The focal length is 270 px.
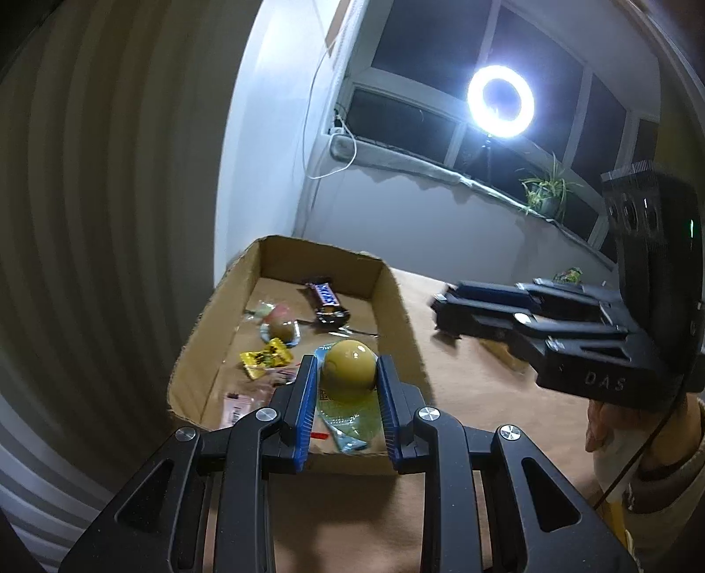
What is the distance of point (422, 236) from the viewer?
869mm

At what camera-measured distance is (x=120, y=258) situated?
0.194m

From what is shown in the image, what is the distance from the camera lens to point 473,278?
0.953 meters

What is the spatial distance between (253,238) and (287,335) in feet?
0.527

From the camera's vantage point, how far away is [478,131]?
1276mm

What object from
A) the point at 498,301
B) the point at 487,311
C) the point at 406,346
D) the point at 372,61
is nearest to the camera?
the point at 487,311

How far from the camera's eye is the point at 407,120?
130.5 centimetres

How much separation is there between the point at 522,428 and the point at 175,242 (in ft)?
1.302

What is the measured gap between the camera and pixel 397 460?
65 millimetres

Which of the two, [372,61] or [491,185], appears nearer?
[491,185]

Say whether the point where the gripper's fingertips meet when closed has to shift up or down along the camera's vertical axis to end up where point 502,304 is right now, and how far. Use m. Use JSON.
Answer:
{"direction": "up", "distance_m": 0.028}

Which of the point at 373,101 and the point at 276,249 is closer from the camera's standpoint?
the point at 276,249

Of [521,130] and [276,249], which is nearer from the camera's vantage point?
[276,249]

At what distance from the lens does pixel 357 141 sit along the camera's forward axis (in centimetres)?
71.4

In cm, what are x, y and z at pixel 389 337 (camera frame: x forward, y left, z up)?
(27.5, -4.4, -4.6)

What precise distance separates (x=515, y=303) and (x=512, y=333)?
0.156 feet

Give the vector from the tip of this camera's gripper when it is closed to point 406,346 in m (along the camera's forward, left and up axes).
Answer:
(0.104, -0.053, -0.012)

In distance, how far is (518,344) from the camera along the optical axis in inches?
4.13

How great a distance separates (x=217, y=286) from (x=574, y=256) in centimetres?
133.3

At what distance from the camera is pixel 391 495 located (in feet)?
0.525

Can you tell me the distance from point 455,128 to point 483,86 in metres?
0.744

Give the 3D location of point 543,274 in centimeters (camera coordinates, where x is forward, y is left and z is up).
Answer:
(95.0, -85.2, 8.3)

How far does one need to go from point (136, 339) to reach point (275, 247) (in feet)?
0.698

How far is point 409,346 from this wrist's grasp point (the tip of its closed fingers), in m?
0.113

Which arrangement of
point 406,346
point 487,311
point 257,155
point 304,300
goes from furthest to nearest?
point 304,300
point 257,155
point 406,346
point 487,311

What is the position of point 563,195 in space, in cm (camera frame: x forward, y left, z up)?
(73.4, -81.9, 37.0)

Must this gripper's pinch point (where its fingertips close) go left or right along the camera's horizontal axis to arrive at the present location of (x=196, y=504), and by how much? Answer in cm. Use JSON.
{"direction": "left", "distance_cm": 4.0}
